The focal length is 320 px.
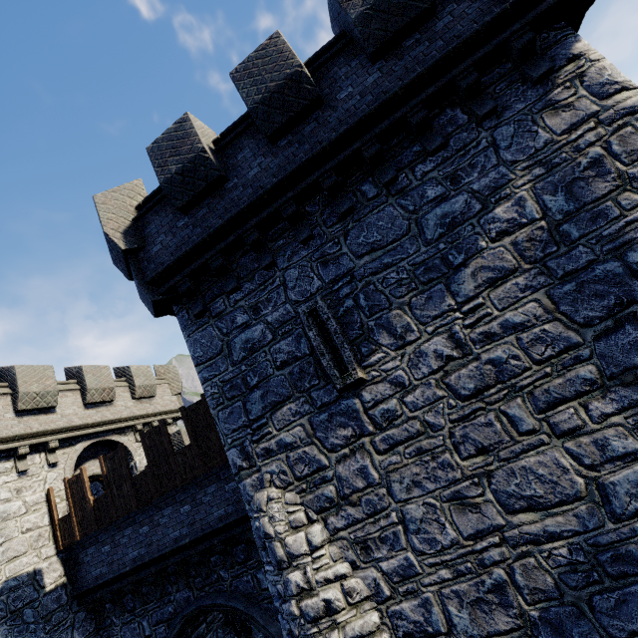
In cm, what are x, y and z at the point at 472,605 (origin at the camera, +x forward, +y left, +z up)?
(492, -236, -442)

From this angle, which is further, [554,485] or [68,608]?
[68,608]

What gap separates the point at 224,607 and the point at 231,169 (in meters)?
12.2

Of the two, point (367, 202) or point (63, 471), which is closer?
point (367, 202)

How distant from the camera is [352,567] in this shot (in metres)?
5.59

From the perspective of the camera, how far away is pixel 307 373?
6379mm

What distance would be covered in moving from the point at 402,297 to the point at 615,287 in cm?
315

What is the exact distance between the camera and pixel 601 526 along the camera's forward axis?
14.8ft

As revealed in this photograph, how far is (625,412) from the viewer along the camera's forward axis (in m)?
4.60

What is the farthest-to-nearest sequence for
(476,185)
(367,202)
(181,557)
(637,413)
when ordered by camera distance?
(181,557), (367,202), (476,185), (637,413)

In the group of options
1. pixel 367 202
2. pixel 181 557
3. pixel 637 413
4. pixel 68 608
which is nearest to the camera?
pixel 637 413

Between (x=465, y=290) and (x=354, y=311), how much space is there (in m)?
2.00

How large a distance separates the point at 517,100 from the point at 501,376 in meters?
4.91

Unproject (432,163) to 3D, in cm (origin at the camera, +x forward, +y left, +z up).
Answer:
(609, -216, 296)

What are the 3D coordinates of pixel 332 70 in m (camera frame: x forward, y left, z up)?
(6.59, -0.28, 5.13)

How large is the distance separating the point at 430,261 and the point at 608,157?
3113mm

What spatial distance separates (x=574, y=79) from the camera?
17.8 ft

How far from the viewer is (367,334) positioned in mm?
6066

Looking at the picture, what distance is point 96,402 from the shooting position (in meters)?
14.9

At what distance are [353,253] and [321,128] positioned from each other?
2.65 meters

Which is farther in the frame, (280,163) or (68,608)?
(68,608)

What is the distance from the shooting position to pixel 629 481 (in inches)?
177

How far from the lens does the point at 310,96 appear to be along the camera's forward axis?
6.32 metres
